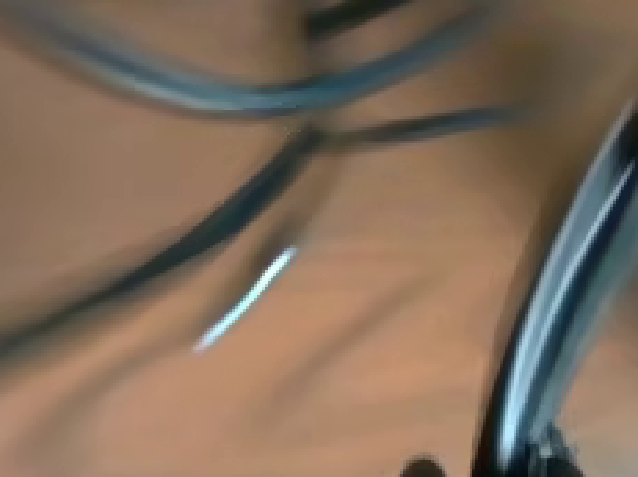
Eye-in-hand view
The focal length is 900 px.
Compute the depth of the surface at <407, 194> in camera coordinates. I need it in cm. The surface at <407, 194> sits about 44.9 centimeters away.
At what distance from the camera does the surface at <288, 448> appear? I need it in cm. I'd say 37.9 centimeters.
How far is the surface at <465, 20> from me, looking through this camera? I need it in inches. Roughly 20.0 inches.
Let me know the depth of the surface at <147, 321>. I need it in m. Estimated at 0.360 meters.
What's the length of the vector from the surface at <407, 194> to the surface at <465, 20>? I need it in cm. 12.5 centimeters or so.
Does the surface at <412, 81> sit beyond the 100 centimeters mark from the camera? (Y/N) N.
